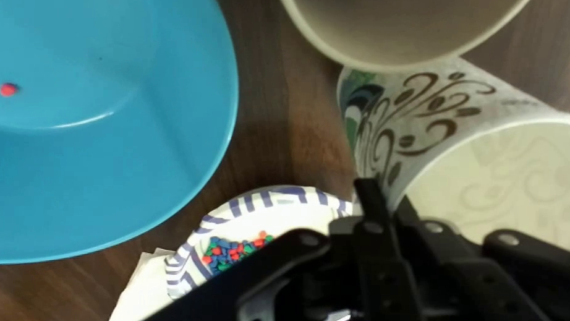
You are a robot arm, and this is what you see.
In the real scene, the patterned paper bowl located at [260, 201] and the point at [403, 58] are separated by 14.4cm, point to point.
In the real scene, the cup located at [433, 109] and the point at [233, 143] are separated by 15.2cm, point to point.
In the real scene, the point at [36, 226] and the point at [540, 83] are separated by 30.6cm, point to point.
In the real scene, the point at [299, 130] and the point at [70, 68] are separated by 12.9cm, point to point.
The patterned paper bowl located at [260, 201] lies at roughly 26.0cm from the camera.
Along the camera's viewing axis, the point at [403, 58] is 13.7cm out.
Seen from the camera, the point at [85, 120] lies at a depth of 23.5cm.
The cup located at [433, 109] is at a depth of 14.6cm.
